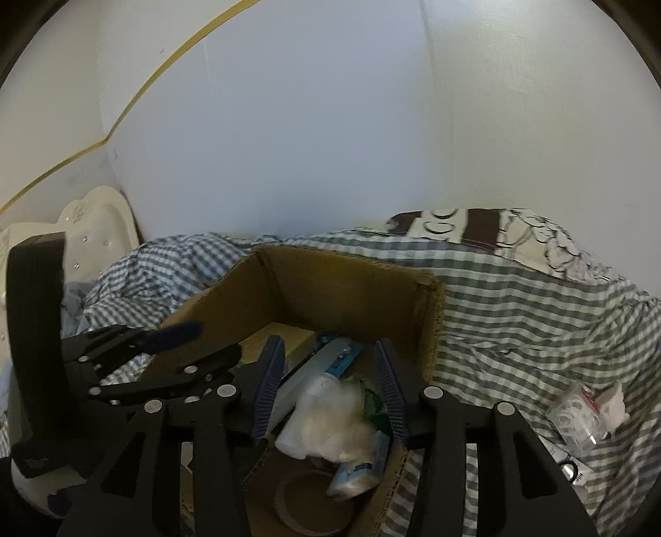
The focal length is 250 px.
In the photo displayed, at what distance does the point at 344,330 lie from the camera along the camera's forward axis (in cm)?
33.3

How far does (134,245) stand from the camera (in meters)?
0.923

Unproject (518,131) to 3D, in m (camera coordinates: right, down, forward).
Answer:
(0.219, -0.168, 0.193)

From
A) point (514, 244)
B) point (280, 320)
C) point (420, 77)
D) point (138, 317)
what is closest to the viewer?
point (514, 244)

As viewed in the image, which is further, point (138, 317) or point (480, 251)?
point (138, 317)

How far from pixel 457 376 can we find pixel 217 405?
1.004 ft

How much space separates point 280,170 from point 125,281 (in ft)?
1.397

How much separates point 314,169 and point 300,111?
95 mm

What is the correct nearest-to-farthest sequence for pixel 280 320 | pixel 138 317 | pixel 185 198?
pixel 280 320, pixel 138 317, pixel 185 198

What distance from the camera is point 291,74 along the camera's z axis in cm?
28.0

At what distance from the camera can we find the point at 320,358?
0.299 m

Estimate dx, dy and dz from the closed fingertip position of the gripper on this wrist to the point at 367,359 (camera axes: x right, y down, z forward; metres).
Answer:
(0.050, 0.069, 0.184)

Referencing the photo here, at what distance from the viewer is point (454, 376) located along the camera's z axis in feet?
0.922

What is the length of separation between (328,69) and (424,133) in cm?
15.6

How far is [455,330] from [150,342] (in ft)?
1.007

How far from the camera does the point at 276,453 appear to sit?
0.760 ft

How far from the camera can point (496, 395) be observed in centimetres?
24.4

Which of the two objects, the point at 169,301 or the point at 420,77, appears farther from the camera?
the point at 169,301

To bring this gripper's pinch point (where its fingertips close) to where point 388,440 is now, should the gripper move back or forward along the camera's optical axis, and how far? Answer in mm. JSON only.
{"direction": "forward", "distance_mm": 60}

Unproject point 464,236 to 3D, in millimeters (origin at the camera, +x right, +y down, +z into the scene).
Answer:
(133, -40, 222)

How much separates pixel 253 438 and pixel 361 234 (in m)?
0.263

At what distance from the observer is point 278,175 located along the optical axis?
15.89 inches

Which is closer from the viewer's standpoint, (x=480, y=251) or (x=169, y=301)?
(x=480, y=251)

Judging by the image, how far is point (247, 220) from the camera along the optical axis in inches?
20.10

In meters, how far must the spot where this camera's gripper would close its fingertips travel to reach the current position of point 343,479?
0.136

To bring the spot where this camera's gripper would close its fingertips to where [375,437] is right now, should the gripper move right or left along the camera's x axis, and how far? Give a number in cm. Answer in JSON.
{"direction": "right", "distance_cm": 4.1}

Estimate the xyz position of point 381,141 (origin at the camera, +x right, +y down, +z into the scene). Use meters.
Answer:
(0.070, -0.177, 0.292)
